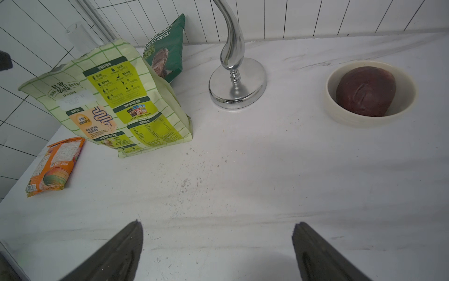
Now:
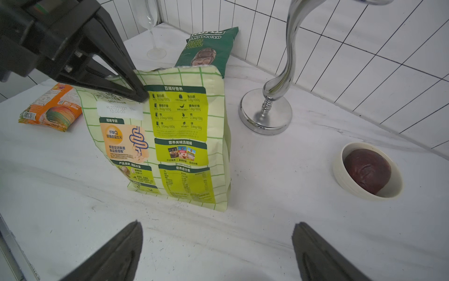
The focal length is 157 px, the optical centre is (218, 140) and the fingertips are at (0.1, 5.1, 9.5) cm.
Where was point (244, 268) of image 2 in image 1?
[256, 255]
